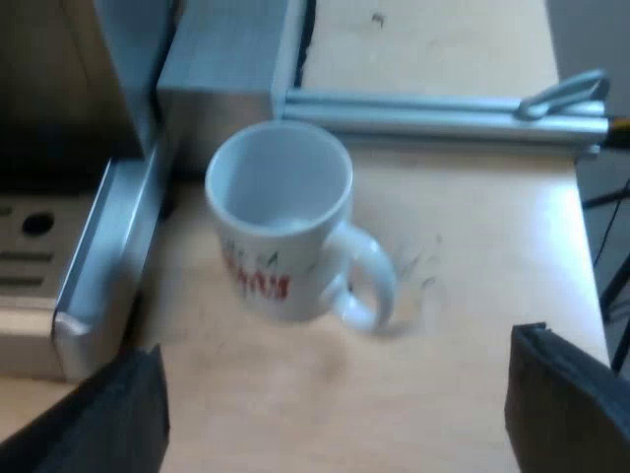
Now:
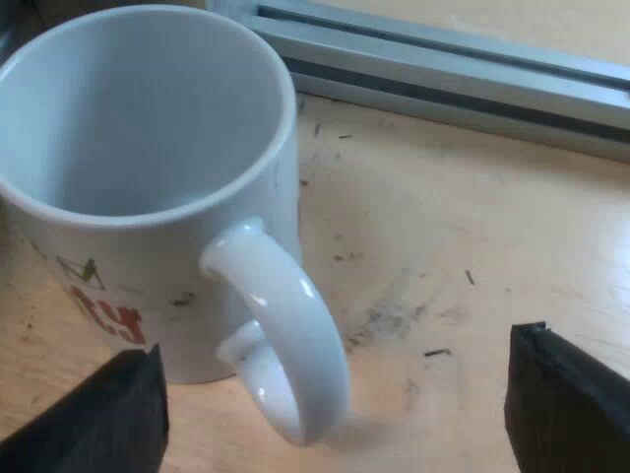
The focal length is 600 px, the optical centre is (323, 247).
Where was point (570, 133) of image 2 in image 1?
[483, 146]
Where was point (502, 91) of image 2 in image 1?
[440, 127]
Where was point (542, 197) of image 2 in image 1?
[473, 186]
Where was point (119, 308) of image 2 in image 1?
[280, 278]
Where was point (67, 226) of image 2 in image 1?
[269, 238]
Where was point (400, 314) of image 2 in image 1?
[405, 265]
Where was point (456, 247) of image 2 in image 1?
[429, 223]
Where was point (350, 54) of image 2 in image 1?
[346, 117]
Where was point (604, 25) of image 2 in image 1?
[496, 68]
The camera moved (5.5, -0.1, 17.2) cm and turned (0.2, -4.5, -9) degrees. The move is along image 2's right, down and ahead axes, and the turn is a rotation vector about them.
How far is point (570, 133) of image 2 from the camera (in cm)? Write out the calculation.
Same point in image 1: (483, 146)
Lens distortion: small
Corrected for the turn = (483, 146) rotated by (-0.2, 4.5, 9) degrees = (549, 176)
Disparity in y = 176 − 133 = 43 px
Pixels from centre = 176 − 247 = -71 px
Depth = (focal length × move down − pixels from centre × move ahead) ÷ disparity = (600 × (-0.1) − (-71) × 17.2) ÷ 43 = (-60 − (-1221.2)) ÷ 43 = 1161.2 ÷ 43 = 27.0 cm
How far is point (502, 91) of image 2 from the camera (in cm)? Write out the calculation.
Same point in image 1: (440, 127)
Lens distortion: small
Corrected for the turn = (440, 127) rotated by (-0.2, 4.5, 9) degrees = (507, 151)
Disparity in y = 151 − 91 = 60 px
Pixels from centre = 151 − 247 = -96 px
Depth = (focal length × move down − pixels from centre × move ahead) ÷ disparity = (600 × (-0.1) − (-96) × 17.2) ÷ 60 = (-60 − (-1651.2)) ÷ 60 = 1591.2 ÷ 60 = 26.5 cm
